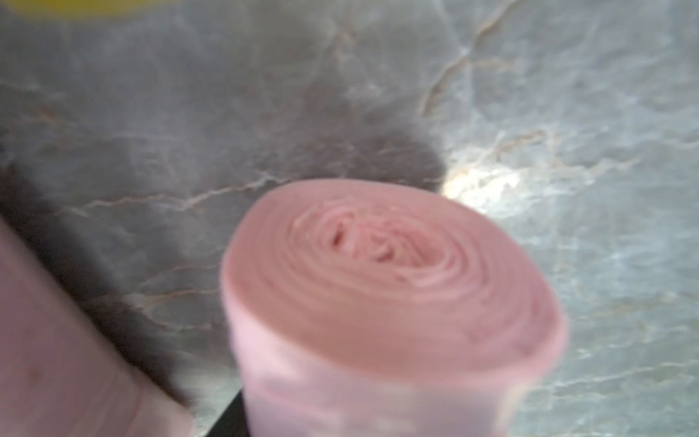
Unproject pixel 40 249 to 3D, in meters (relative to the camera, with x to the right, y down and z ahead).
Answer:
(-0.077, 0.007, 0.067)

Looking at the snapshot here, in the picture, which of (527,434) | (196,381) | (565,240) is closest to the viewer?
(565,240)

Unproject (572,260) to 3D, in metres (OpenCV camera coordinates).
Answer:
(0.058, 0.010, 0.075)

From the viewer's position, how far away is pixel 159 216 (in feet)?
0.209

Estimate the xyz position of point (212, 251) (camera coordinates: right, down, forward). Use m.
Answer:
(-0.035, 0.008, 0.069)

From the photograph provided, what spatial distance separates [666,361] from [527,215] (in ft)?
0.285

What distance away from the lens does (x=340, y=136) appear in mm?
57

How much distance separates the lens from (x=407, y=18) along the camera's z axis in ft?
0.157

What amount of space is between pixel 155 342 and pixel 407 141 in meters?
0.093

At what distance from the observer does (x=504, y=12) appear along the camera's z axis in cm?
4.8

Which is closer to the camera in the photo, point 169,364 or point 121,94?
point 121,94

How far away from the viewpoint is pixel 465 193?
0.210 ft

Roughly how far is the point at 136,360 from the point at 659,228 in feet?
0.501

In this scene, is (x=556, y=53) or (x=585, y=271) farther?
(x=585, y=271)

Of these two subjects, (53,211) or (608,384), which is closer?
(53,211)

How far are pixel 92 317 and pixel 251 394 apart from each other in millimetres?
58

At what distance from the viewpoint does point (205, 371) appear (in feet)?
0.306

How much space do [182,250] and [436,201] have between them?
2.46 inches

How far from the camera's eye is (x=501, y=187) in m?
0.064

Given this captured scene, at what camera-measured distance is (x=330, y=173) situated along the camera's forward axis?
6.1cm

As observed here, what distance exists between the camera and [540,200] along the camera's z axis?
6.6cm

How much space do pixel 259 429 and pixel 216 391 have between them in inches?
2.08

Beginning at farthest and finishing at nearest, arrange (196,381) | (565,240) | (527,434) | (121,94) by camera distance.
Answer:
1. (527,434)
2. (196,381)
3. (565,240)
4. (121,94)
